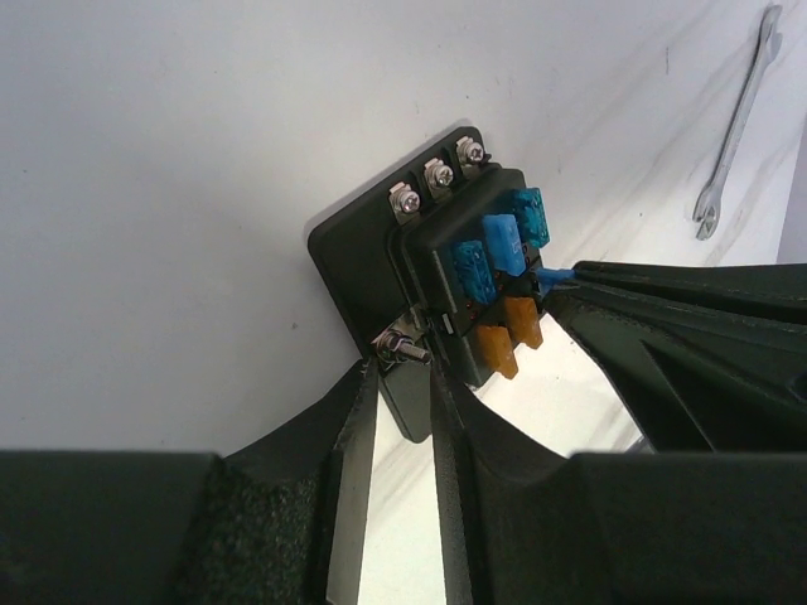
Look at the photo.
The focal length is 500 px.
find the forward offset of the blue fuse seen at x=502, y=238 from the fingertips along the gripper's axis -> About 1.9 cm.
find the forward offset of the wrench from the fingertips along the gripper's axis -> About 17.3 cm.
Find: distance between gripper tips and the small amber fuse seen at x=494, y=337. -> About 3.4 cm.
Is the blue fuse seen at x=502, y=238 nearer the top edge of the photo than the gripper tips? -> Yes.
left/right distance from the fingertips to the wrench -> Right: 20.7 cm.
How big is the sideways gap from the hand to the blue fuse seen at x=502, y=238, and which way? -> Right: 3.3 cm.
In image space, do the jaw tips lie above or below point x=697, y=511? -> Above.
